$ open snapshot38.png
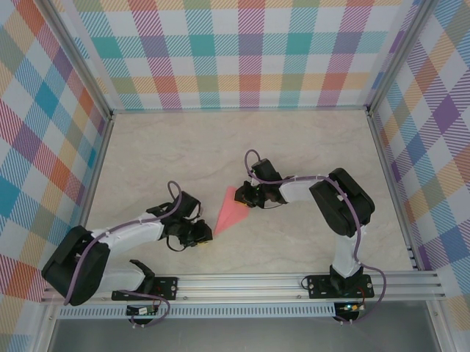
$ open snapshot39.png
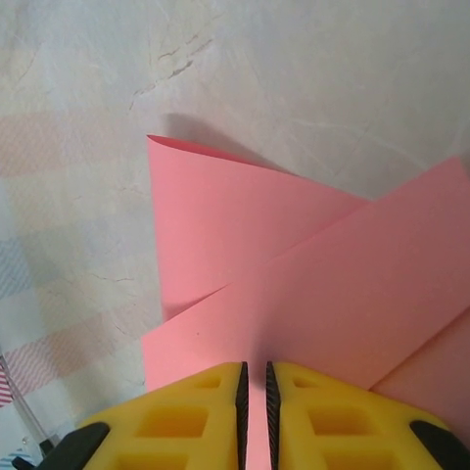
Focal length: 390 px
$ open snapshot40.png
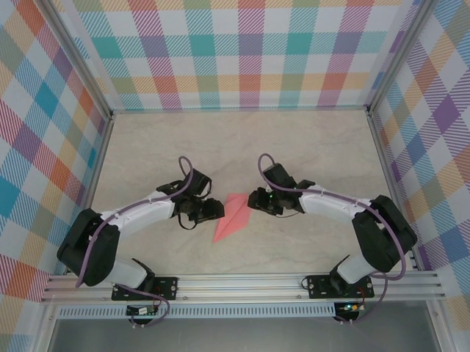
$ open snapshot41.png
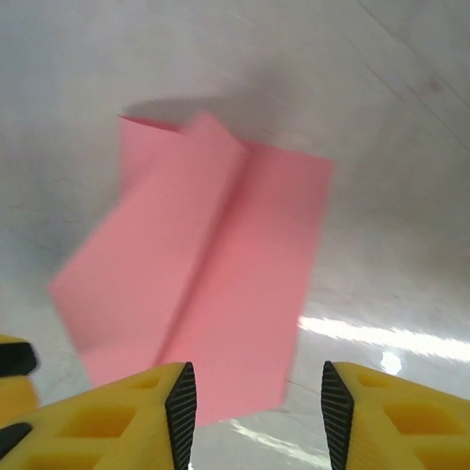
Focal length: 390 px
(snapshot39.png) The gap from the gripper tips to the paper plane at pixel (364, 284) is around 4.2 centimetres.
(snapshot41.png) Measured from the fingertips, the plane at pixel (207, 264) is 7.7 centimetres away.
